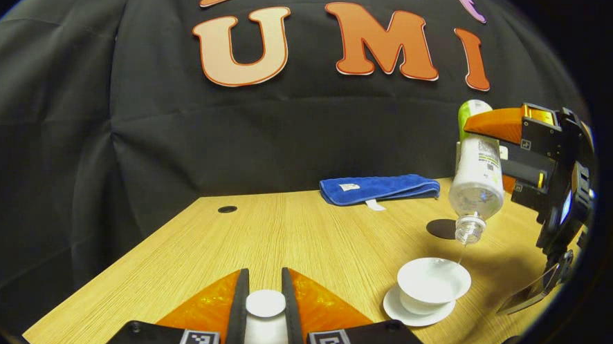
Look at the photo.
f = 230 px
**Guess how far point (391, 82) is from the lens. [cm] Just the number.**
60.8

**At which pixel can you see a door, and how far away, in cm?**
Door not visible.

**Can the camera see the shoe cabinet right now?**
No.

**Less than 31 centimetres between the lens and the folded blue towel?**
No.

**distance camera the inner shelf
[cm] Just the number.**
Inner shelf not found.

**Find the wooden table. Give the pixel, then the depth in cm.**
(304, 237), 41.3 centimetres

